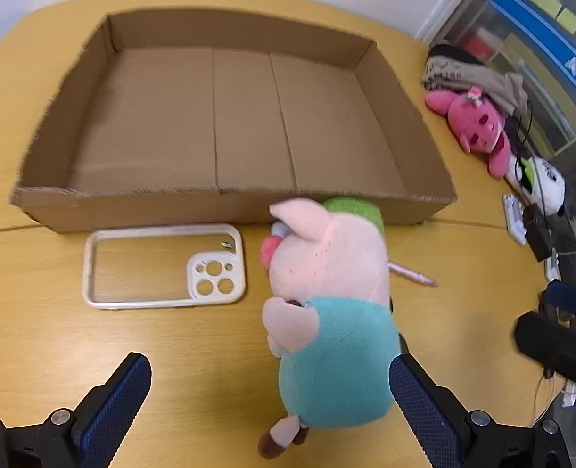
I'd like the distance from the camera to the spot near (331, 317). approx. 17.5cm
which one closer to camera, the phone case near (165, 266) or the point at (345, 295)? the point at (345, 295)
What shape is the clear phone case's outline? Rectangular
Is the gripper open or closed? The gripper is open.
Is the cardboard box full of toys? No, it's empty.
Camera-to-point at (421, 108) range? approx. 52.5cm
